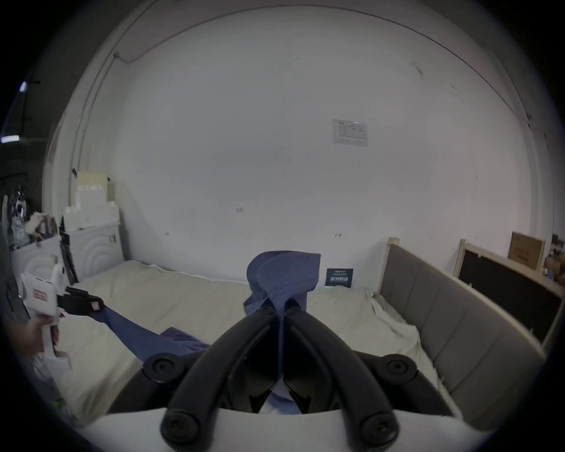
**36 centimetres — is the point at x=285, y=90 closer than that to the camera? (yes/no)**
No

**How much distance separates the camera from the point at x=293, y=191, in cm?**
95.8 centimetres

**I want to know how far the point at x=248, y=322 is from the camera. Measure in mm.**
78 millimetres

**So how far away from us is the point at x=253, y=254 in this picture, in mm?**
1041 millimetres

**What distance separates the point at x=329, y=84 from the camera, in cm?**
81.5 centimetres

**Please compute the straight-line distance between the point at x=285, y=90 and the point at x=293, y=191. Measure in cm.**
69.1 centimetres

